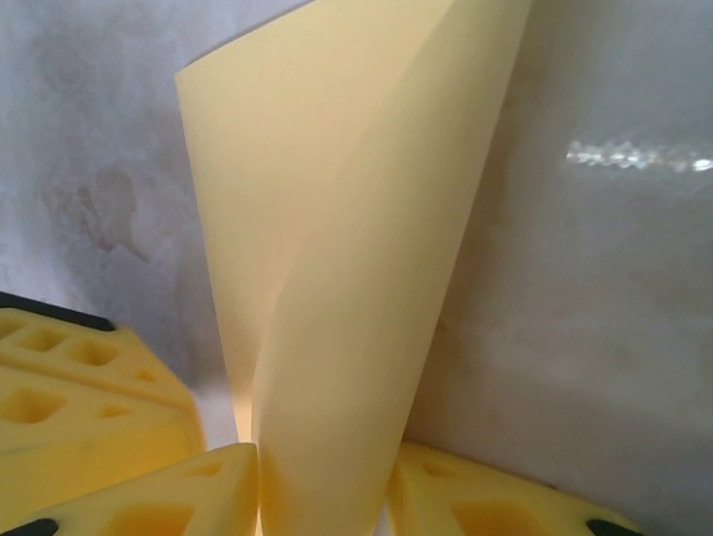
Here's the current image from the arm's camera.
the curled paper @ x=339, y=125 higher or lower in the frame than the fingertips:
higher
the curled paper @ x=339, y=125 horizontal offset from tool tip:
right: 0.2cm
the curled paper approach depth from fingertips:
1.3cm
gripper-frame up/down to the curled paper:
up: 5.9cm
